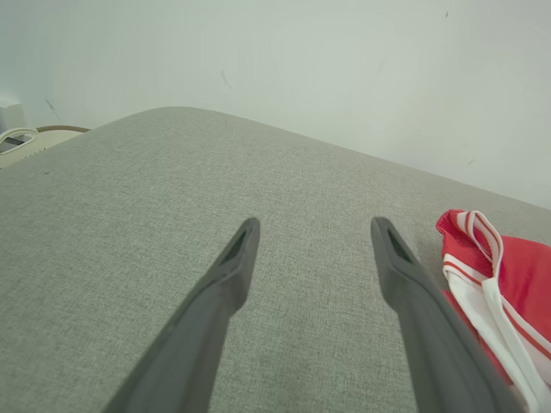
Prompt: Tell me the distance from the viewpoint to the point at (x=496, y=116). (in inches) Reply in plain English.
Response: The z-distance from the camera to the point at (x=496, y=116) is 19.7 inches.

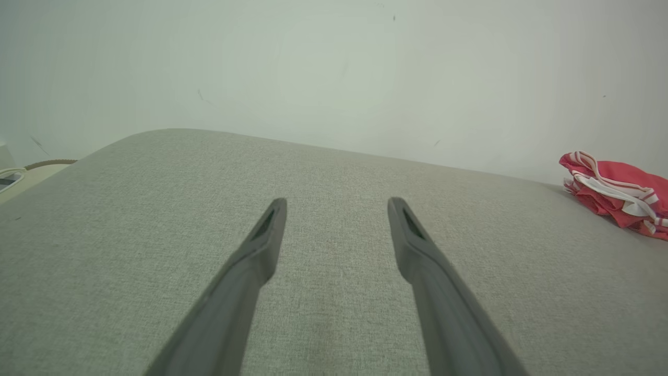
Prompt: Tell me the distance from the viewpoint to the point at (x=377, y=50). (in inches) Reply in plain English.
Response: The z-distance from the camera to the point at (x=377, y=50) is 20.4 inches.

